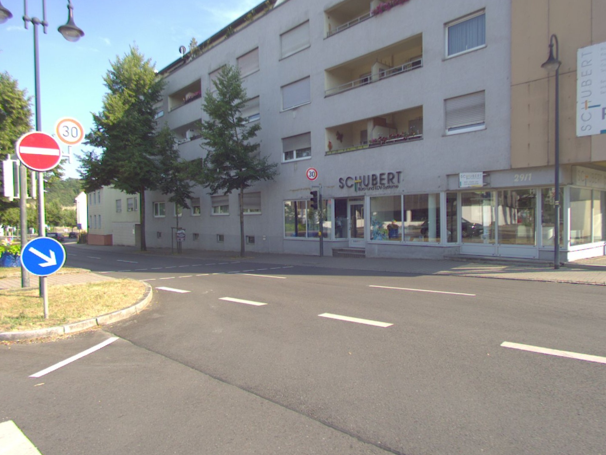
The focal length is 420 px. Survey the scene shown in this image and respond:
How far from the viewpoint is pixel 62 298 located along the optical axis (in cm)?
904

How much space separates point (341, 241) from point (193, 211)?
50.4ft

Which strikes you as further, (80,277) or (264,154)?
(264,154)

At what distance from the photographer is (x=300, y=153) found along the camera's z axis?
75.3 feet

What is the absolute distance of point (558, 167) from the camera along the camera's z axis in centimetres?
1297

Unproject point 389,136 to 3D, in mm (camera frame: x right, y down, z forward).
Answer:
(3989, -4113, 19605)

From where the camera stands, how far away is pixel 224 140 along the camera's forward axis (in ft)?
69.6

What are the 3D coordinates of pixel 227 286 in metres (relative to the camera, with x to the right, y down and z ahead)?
(-2.06, 1.55, 11.50)

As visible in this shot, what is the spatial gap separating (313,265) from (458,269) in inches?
245

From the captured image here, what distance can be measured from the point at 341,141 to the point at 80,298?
599 inches

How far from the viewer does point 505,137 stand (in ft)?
46.5

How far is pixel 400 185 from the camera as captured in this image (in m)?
17.4

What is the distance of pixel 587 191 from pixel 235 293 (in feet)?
50.2

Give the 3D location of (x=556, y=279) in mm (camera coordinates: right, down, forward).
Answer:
(6900, 1377, 11579)

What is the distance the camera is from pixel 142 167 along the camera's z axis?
29885 millimetres

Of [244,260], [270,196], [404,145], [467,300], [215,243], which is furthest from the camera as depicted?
[215,243]

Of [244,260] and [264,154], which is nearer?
[244,260]

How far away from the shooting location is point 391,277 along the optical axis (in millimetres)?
12988

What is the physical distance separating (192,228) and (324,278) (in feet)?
66.7

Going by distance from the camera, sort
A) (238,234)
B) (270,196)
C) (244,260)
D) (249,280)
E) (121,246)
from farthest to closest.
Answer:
(121,246) > (238,234) > (270,196) > (244,260) > (249,280)

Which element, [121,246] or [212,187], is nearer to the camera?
[212,187]

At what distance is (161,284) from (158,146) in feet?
75.3

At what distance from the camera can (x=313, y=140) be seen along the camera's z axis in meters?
21.3
